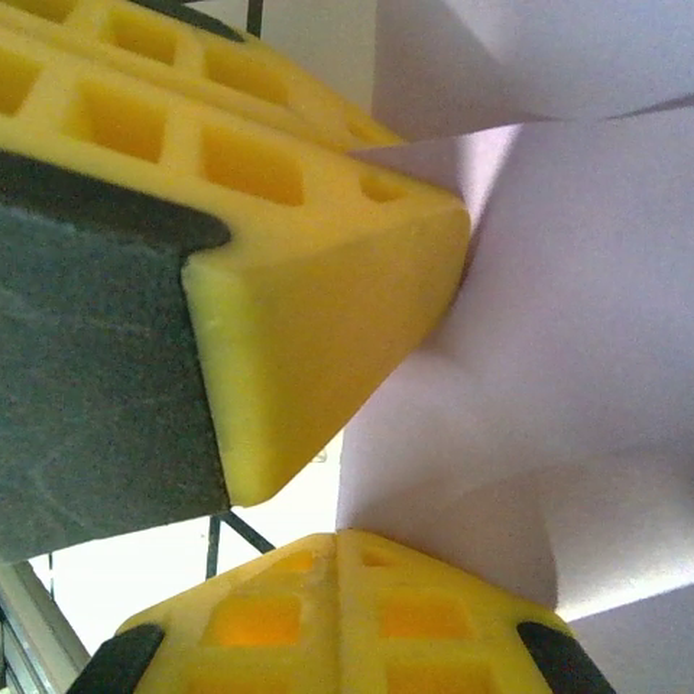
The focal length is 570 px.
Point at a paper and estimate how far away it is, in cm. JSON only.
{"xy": [579, 444], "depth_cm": 6.6}
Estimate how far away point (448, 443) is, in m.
0.08
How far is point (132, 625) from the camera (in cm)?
6.5
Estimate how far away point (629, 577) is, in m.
0.06
